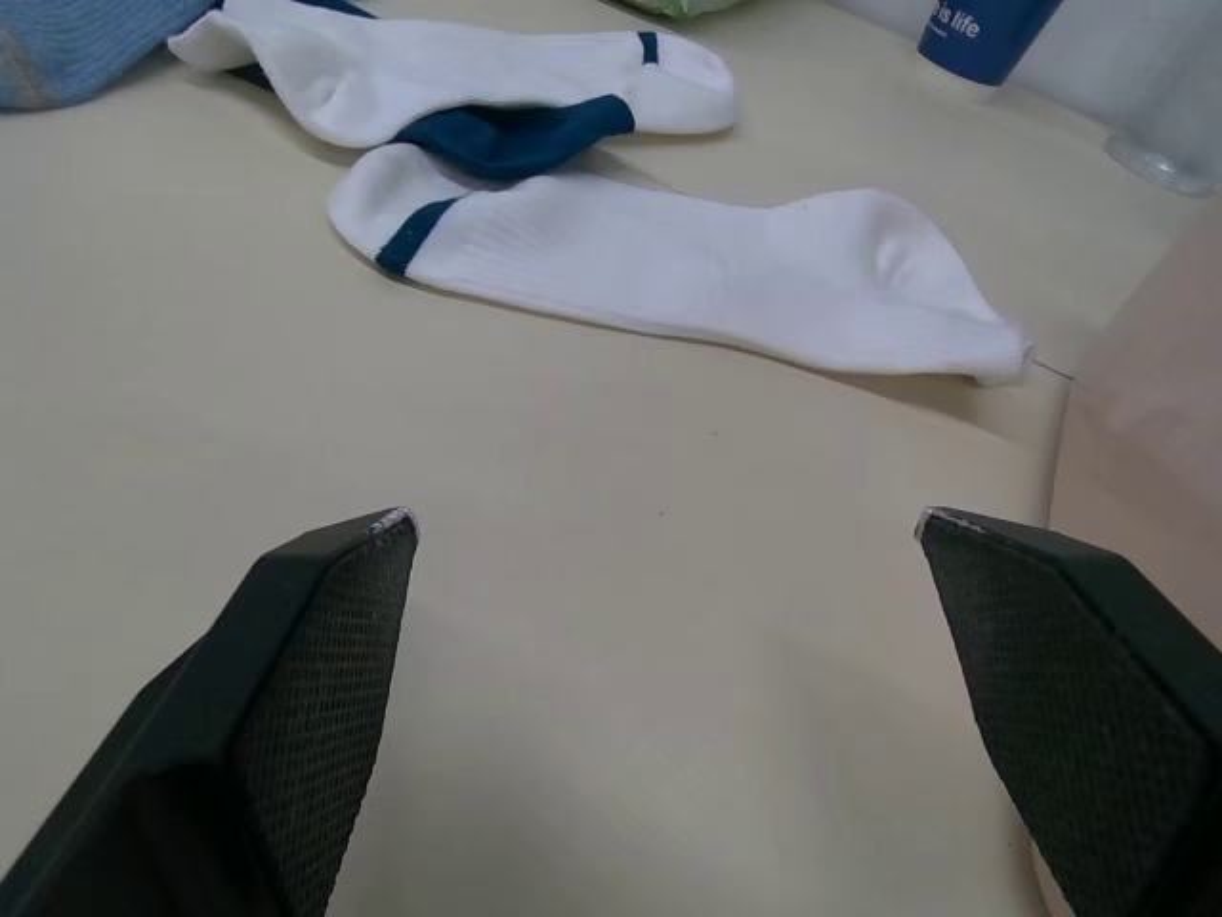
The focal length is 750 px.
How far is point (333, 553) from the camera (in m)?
0.077
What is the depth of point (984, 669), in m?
0.088
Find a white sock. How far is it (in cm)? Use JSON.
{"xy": [354, 77], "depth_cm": 23.9}
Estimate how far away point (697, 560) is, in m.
0.156
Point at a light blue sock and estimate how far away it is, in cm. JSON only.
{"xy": [65, 48], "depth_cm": 21.6}
